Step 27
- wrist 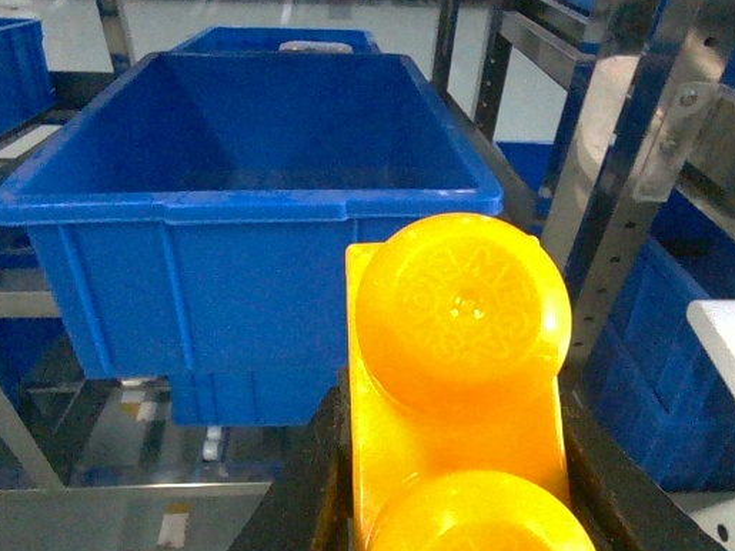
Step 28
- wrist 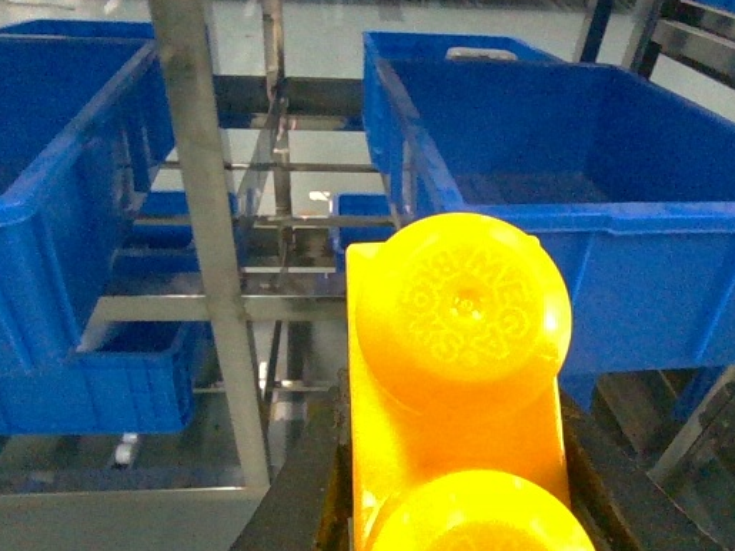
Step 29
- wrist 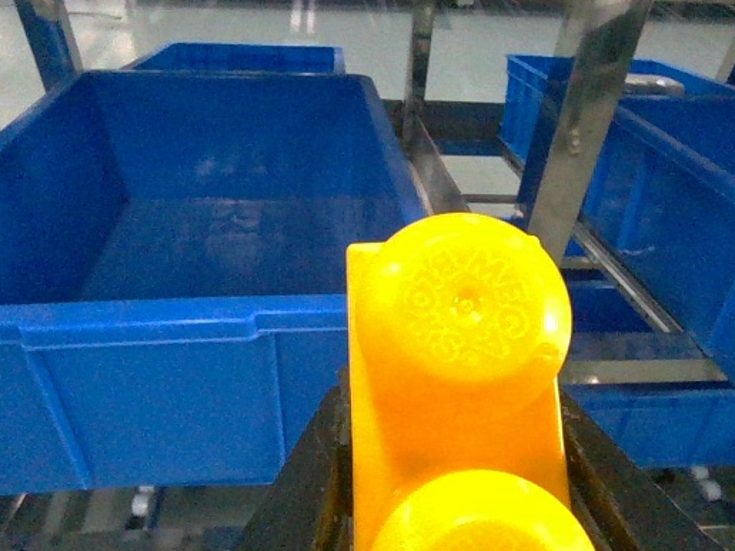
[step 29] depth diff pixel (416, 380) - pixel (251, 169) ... -71.1 cm
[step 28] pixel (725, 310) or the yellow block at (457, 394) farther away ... Pixel (725, 310)
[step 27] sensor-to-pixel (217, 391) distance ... 95.0 cm
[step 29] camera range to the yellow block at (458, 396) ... 7.0 cm
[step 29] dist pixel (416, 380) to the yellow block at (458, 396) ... 0.6 cm
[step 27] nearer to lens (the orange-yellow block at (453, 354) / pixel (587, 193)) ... The orange-yellow block at (453, 354)
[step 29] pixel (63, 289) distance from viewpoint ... 58.8 cm
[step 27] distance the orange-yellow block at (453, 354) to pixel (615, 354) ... 84.8 cm
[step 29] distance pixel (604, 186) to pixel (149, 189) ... 61.1 cm
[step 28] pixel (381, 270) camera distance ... 7.3 cm
